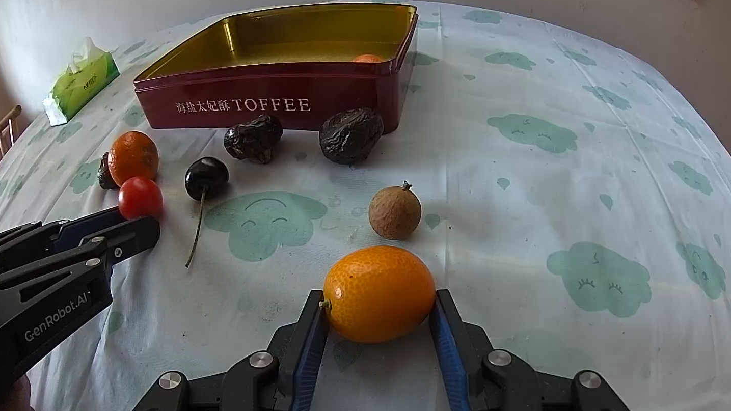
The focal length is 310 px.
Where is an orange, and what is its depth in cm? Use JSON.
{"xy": [379, 291], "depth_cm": 10.2}
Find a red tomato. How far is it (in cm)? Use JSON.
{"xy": [141, 197], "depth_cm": 14.2}
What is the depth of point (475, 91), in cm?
24.2
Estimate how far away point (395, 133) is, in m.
0.202
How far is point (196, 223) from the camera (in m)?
0.157
